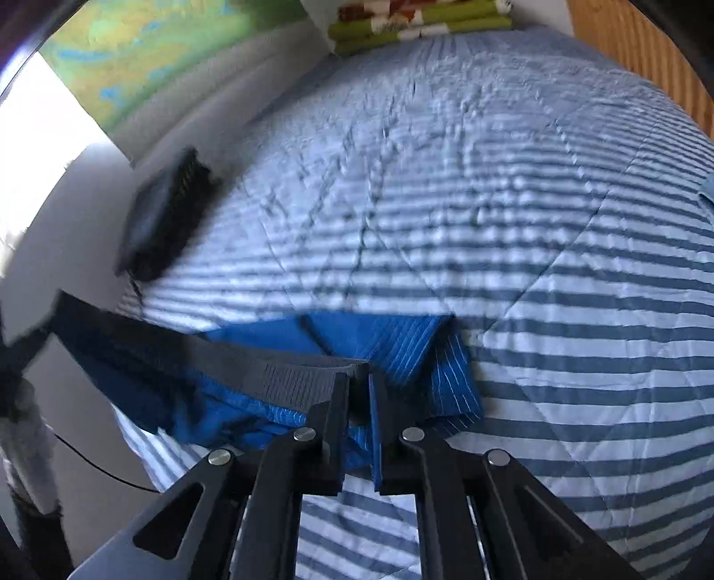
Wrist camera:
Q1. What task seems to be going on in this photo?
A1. A piece of blue clothing seems to be being folded or spread out on a bed.

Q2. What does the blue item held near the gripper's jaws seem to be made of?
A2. Fabric

Q3. need distance the surface at (421, 279) to the spot at (275, 375)
Measure in cm.
A3. 12.2

Q4. How far into the scene is the blue garment at (401, 352), counting from the camera (cm)?
A4. 16.6

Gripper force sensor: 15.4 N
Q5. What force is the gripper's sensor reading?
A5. 15.4 N

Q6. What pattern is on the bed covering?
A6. Blue and white stripes

